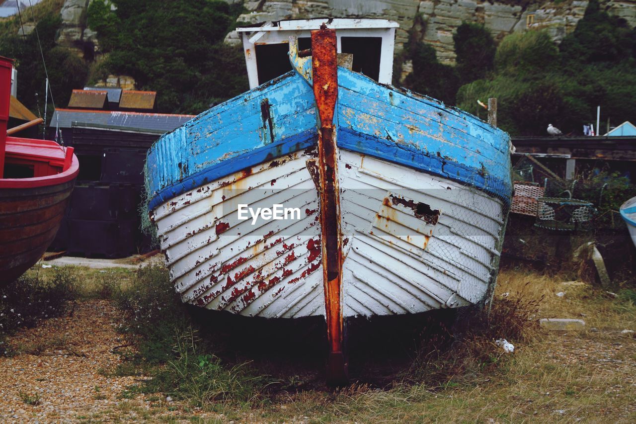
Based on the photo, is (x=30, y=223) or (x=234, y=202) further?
(x=30, y=223)

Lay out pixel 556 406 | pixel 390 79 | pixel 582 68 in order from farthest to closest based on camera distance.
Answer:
pixel 582 68
pixel 390 79
pixel 556 406

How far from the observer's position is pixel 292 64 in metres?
3.78

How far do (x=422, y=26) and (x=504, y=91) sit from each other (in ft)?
32.8

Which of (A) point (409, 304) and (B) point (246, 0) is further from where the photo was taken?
(B) point (246, 0)

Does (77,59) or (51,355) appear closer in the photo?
(51,355)

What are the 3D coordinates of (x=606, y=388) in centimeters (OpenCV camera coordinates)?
(197, 120, 371)

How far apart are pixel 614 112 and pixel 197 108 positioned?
15.9 metres

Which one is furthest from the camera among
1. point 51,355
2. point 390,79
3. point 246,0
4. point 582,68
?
point 246,0

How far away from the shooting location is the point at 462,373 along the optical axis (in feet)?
13.2

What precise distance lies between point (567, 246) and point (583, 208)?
640 mm

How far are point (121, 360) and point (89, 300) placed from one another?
204 cm

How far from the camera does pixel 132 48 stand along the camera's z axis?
24.4 metres

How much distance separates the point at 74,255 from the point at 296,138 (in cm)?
711

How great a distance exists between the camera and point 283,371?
14.5 feet

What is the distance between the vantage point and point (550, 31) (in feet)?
87.8

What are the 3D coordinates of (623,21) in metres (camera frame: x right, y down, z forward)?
(14.59, -9.09, 26.02)

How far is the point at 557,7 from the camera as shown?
89.9 feet

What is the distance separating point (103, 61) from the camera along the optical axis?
24.0 metres

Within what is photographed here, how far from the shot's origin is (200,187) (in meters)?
3.99

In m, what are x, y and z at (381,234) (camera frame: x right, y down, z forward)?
(0.43, 0.16, 3.72)

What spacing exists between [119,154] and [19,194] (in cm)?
532

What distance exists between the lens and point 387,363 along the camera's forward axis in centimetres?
455
